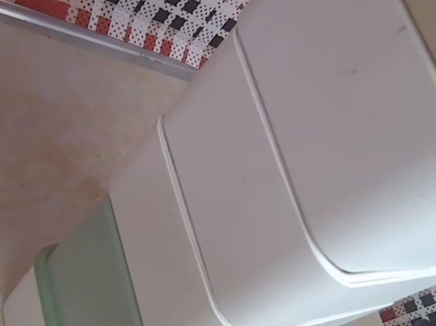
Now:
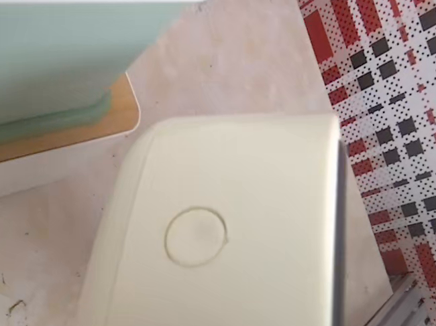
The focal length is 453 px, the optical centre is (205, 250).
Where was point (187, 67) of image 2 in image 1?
hidden
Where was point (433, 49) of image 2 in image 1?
out of view
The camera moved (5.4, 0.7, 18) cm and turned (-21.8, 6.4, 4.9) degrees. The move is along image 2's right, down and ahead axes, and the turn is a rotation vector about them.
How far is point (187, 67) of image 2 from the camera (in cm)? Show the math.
In image 1: hidden, so can't triangulate
Estimated depth ≈ 44.6 cm
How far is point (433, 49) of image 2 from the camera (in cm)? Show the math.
In image 1: out of view, so can't triangulate
Estimated depth ≈ 58.4 cm
